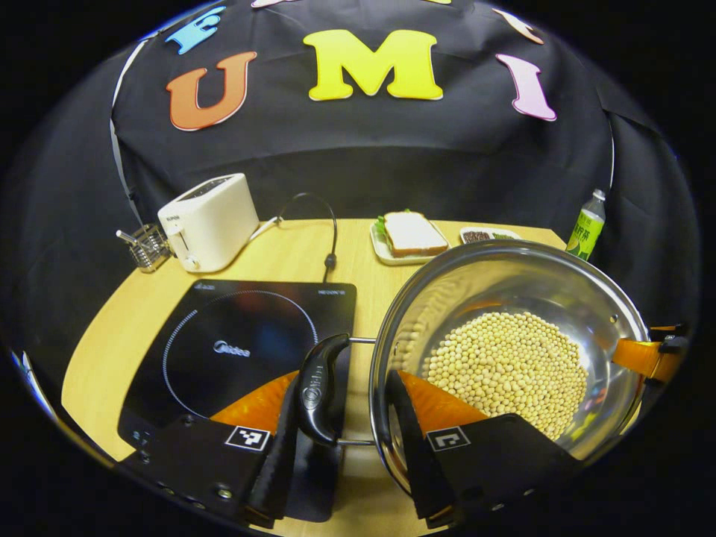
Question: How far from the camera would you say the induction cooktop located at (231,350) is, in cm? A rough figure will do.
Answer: 22

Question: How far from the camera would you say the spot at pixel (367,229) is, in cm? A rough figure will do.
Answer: 52

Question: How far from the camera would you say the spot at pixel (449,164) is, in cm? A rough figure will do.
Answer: 54

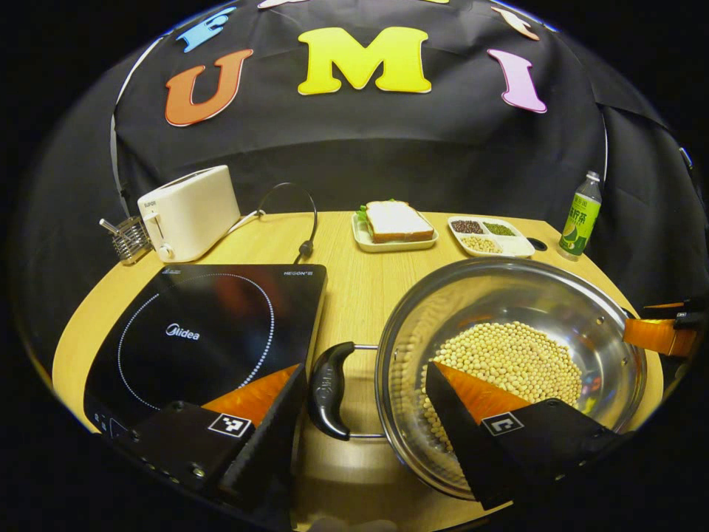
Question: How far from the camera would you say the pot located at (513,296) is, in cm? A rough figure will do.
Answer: 21

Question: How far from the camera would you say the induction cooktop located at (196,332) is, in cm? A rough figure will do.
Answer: 18

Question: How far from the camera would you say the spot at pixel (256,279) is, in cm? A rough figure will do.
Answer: 25

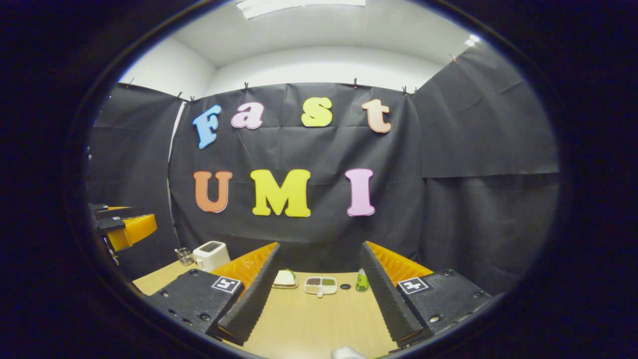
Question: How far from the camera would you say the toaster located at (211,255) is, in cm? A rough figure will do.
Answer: 60

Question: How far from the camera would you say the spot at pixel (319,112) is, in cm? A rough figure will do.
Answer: 94

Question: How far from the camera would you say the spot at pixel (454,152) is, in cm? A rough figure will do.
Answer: 61

